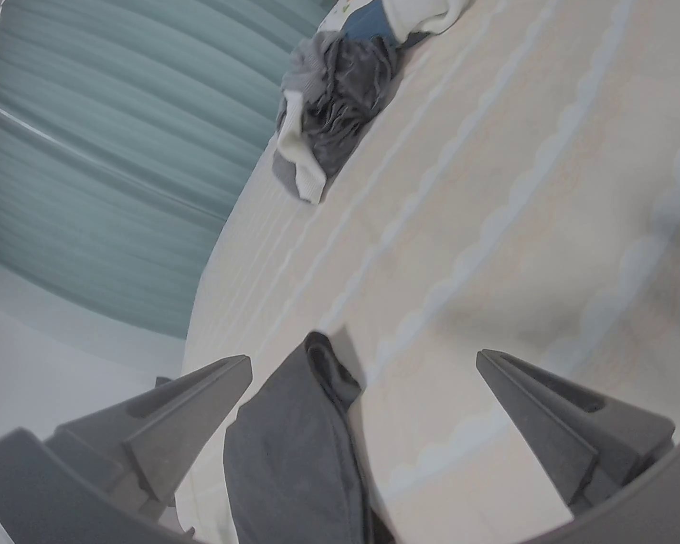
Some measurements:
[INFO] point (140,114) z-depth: 1086 mm
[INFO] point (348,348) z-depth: 208 mm
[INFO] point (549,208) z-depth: 103 mm
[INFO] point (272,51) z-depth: 1069 mm
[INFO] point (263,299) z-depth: 411 mm
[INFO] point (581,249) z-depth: 86 mm
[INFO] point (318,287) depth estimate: 277 mm
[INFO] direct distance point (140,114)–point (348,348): 1817 mm
